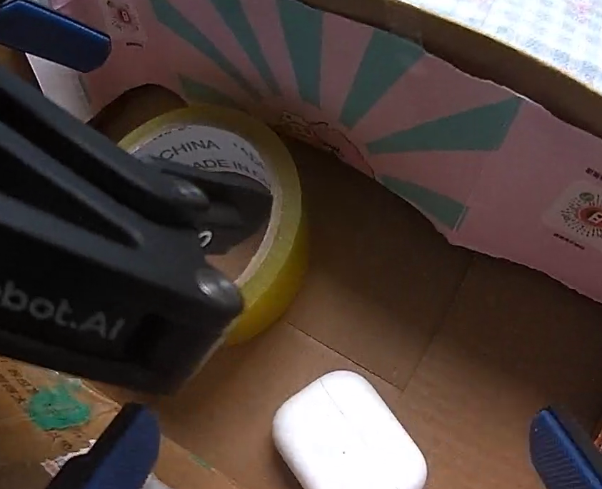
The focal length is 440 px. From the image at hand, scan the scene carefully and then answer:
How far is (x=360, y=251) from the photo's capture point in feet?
0.594

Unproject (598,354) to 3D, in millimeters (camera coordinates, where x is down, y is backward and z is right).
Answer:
(43, -147, 123)

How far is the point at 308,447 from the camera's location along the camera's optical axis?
0.467 feet

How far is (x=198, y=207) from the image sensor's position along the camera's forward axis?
0.259 ft

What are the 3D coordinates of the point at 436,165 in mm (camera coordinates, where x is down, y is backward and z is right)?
(-27, -142, 45)

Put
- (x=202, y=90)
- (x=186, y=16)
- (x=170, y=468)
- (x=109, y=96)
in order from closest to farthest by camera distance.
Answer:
1. (x=170, y=468)
2. (x=186, y=16)
3. (x=202, y=90)
4. (x=109, y=96)

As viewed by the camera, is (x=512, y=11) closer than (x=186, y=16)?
No

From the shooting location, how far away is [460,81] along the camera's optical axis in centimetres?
10.7

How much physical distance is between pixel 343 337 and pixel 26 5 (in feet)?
0.562

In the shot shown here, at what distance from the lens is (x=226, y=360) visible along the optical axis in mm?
175

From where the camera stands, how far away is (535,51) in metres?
0.208

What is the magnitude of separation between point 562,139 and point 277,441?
137 mm

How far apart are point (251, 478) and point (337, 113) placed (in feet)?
0.478

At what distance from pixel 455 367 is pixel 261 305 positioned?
7.9cm

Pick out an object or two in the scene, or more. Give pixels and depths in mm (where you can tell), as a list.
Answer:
- tape roll (270, 228)
- white earbud case (350, 450): 139 mm

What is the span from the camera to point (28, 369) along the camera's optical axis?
14.3 centimetres

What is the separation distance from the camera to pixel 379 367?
0.538ft

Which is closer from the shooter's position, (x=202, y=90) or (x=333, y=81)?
(x=333, y=81)
